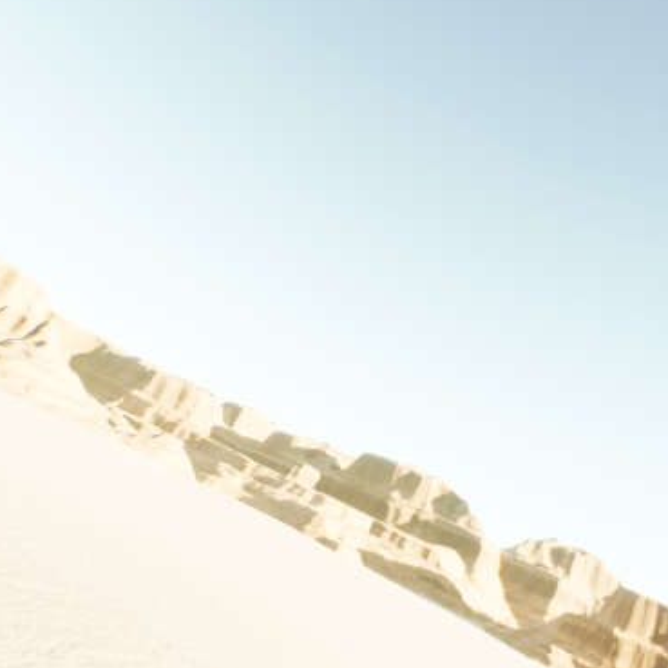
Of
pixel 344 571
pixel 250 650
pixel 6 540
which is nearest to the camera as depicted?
pixel 6 540

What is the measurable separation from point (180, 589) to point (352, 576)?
51.0 metres

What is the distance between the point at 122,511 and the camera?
3439 cm

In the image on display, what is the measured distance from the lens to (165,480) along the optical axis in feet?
238

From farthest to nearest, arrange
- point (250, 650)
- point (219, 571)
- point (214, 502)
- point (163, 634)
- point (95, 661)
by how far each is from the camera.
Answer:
point (214, 502)
point (219, 571)
point (250, 650)
point (163, 634)
point (95, 661)

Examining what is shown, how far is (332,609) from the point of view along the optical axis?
37581mm

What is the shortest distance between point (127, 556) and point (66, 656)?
12329 mm

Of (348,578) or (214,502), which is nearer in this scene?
(348,578)

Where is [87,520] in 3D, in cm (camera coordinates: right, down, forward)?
(-1221, 929, 2714)

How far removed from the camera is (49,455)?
4275 cm

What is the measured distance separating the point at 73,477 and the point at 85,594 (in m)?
23.7

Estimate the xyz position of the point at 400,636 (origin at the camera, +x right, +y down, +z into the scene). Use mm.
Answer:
(4759, 22208, 40958)

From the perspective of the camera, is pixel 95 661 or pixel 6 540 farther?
pixel 6 540

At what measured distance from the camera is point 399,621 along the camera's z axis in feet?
160

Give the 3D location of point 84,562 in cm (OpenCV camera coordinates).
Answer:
(-923, 845, 2009)

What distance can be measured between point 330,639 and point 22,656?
19731mm

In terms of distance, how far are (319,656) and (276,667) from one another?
5.13m

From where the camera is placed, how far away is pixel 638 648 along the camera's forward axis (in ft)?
258

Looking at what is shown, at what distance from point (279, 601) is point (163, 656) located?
17.0 metres

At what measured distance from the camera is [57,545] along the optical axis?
66.9 ft

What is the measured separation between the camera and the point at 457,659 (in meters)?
43.4

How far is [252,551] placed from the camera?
46.5 meters
